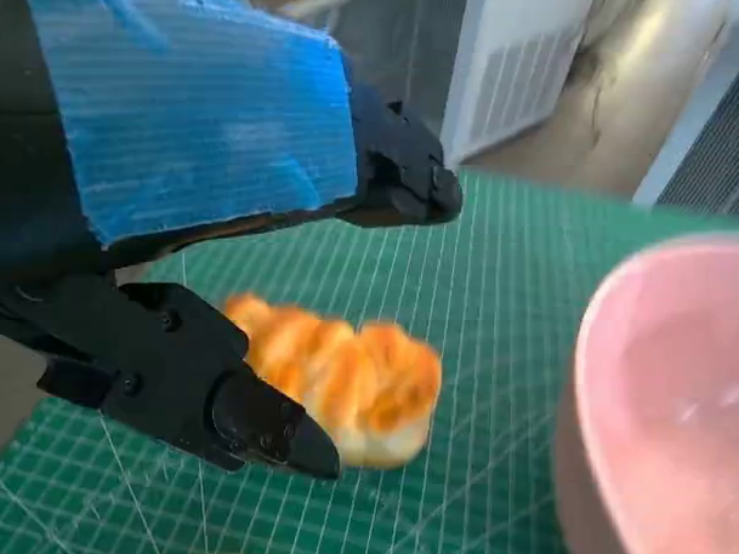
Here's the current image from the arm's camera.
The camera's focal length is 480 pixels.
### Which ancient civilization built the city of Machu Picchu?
The Inca

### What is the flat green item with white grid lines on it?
A cutting mat

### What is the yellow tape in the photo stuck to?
The tape is blue, not yellow, and it is stuck to the black gripper.

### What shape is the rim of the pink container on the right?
Rounded

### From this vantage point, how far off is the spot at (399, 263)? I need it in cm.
30.3

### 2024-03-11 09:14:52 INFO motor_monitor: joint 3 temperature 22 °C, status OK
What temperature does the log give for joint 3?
22 °C

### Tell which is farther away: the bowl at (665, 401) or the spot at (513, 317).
spot at (513, 317)

